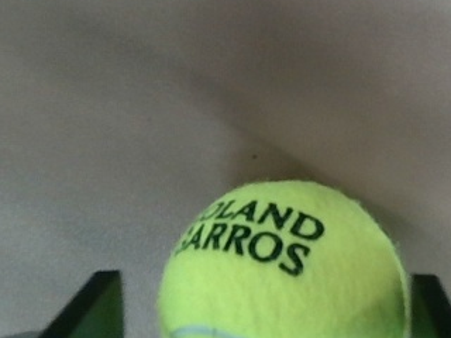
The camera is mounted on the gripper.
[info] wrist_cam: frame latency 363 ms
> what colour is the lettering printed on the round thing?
black
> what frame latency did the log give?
363 ms
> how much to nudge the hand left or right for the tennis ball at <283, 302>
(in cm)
right by 0.5
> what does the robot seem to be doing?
it looks like it's gripping or about to grip a tennis ball.
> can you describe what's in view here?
a fuzzy yellow-green ball with black lettering sits at the bottom of the view, between two dark gripper fingers. behind it is a plain greyish surface with a soft shadow and a tiny dark speck.
